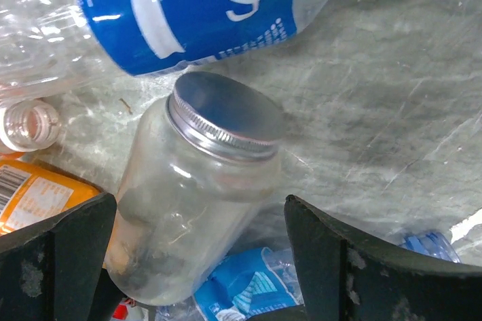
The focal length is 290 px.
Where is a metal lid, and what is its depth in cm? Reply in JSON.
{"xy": [227, 118], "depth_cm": 12.2}
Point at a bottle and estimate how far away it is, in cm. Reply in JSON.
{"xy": [18, 50], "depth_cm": 11.5}
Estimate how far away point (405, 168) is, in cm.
16.1
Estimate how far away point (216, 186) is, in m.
0.124
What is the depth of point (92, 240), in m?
0.120
